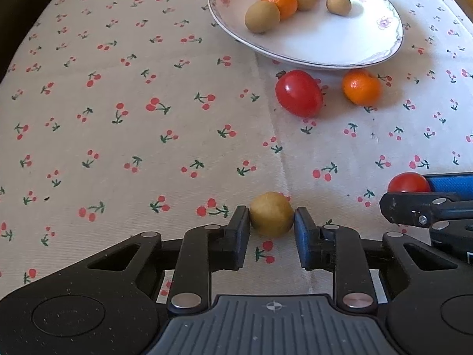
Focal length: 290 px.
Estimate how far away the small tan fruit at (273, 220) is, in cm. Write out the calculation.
True size ≈ 2.4 cm
Edge pixels: (262, 194), (280, 236)
Apparent size = √((280 − 262)² + (236 − 194)²) = 46 px
Depth = focal length × true size / apparent size = 290 × 2.4 / 46 = 15.1 cm
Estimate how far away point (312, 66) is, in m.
0.196
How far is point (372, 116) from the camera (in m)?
0.225
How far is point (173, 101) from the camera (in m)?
0.206
